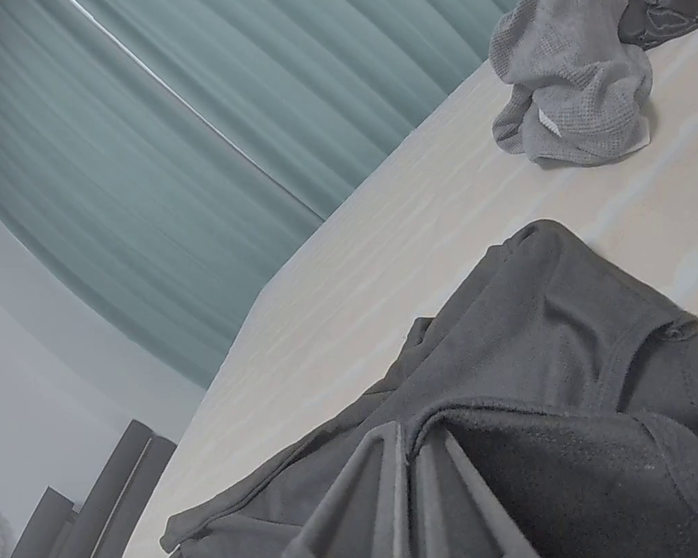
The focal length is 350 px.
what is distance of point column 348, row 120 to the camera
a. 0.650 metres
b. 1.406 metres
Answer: b.
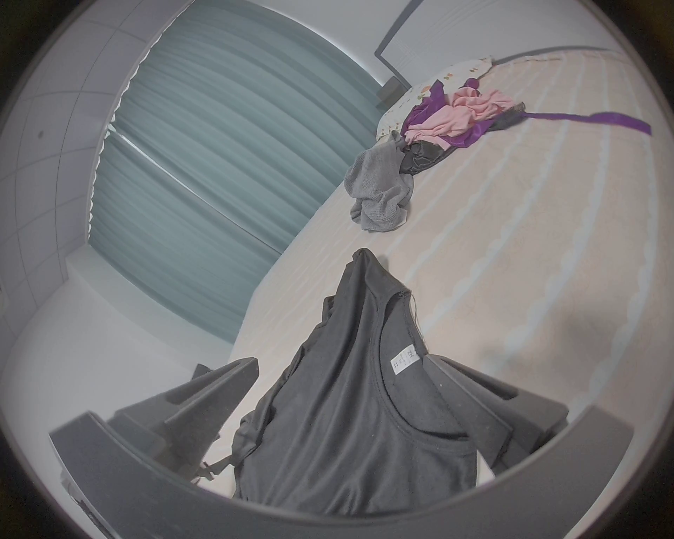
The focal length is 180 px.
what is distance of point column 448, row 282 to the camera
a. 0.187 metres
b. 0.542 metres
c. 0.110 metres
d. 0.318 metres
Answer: a.
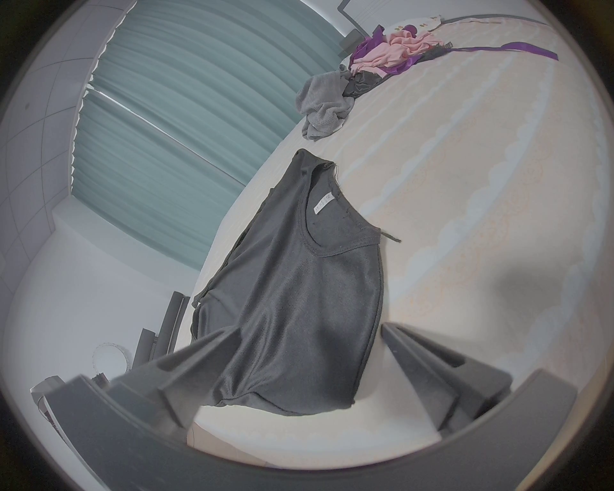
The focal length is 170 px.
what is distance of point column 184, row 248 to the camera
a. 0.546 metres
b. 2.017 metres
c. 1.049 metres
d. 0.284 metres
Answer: b.
